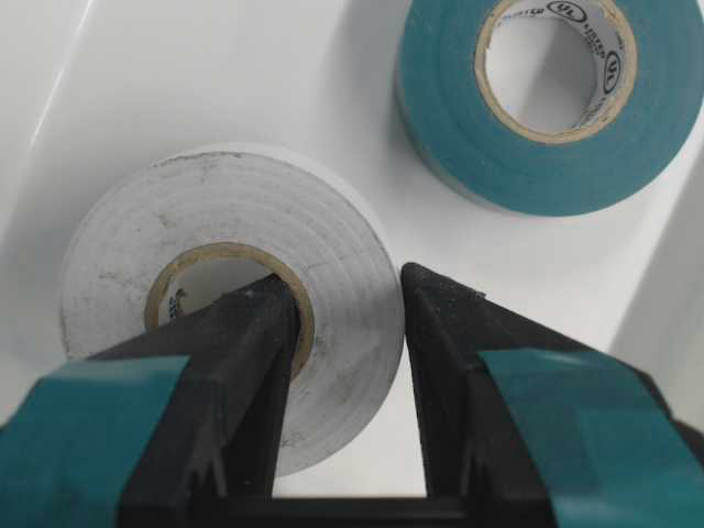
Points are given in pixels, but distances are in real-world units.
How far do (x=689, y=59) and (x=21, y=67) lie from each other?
15.7 centimetres

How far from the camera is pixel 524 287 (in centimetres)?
18.1

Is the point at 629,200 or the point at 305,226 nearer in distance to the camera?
the point at 305,226

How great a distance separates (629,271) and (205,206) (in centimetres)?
11.5

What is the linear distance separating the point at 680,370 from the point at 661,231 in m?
0.04

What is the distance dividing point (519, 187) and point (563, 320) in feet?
0.14

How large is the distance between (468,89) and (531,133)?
18 millimetres

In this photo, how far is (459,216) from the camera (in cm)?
18.0

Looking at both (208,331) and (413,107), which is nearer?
(208,331)

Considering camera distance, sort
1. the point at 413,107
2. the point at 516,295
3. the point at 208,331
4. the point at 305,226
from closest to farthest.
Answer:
the point at 208,331 < the point at 305,226 < the point at 413,107 < the point at 516,295

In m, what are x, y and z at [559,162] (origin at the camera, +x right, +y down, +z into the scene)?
(0.050, -0.022, 0.162)

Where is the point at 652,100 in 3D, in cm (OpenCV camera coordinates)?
(7.2, -3.6, 16.0)

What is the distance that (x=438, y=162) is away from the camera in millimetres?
163

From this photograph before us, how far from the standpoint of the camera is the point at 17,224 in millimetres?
178

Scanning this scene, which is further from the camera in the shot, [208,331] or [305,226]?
[305,226]

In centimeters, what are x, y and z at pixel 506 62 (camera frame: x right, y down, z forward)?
(4.2, -5.0, 17.7)

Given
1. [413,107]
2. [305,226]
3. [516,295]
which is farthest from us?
[516,295]

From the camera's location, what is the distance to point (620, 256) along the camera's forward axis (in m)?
0.18

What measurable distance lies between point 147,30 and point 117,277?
7.9 centimetres

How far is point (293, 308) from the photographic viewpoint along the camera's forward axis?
12.9cm

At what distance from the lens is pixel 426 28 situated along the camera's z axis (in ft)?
0.52

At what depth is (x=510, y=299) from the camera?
0.18 m

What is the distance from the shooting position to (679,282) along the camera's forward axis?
18.1 cm
